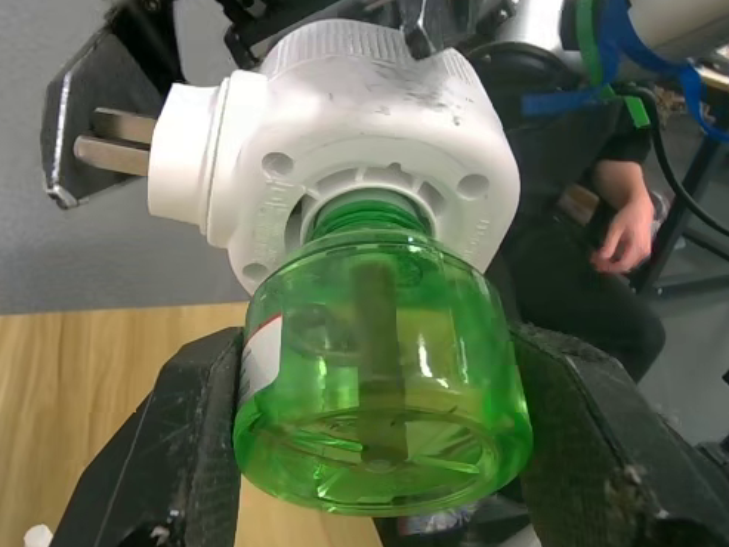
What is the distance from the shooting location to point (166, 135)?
4.12 inches

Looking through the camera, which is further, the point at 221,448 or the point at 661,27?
the point at 661,27

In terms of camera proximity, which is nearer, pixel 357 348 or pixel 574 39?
pixel 357 348

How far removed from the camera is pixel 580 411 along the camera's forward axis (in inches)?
2.79

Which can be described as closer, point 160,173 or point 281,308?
point 281,308

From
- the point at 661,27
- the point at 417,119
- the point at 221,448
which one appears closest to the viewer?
the point at 221,448

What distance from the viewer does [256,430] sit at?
2.95 inches

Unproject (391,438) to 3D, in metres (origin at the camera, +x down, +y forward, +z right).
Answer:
(0.021, 0.076, 0.003)

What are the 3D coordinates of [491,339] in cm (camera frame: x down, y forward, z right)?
(0.9, 8.2, 1.7)

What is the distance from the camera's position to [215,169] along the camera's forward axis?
0.104 metres

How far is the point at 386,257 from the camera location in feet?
0.273

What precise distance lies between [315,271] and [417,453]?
0.094ft

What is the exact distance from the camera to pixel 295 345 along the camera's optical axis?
0.077 metres

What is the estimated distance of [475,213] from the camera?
0.109 meters

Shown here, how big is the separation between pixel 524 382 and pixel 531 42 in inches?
10.09

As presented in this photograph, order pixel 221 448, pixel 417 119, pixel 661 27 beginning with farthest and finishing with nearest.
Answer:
pixel 661 27, pixel 417 119, pixel 221 448

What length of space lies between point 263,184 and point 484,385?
0.051 meters

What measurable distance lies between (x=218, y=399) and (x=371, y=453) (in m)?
0.022

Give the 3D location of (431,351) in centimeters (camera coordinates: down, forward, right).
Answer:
(1.0, 7.5, 0.8)

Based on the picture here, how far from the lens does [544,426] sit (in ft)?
0.261

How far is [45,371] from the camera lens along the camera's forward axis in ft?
1.428

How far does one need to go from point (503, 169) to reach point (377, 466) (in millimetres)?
55
